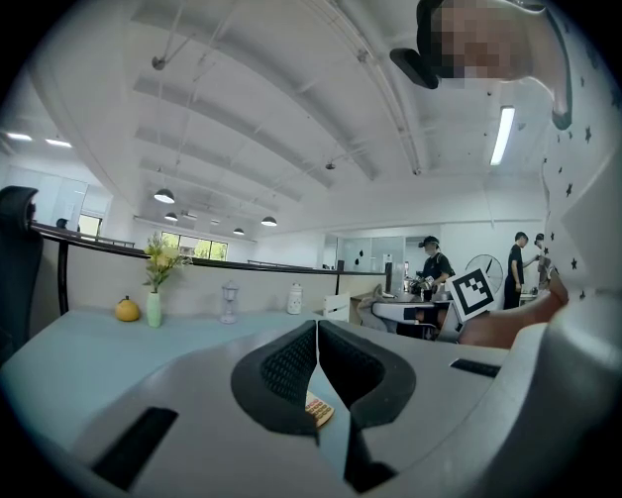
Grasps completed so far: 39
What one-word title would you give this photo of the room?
Office

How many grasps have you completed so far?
I have completed 39 grasps so far.

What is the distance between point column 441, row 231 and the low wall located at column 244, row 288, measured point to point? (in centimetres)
I'd say 367 cm.

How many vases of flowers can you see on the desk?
Just one

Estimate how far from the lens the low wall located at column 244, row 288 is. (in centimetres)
About 76 cm.

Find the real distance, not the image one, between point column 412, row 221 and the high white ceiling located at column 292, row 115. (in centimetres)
Straight line: 339 cm.

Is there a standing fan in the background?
Yes, there is

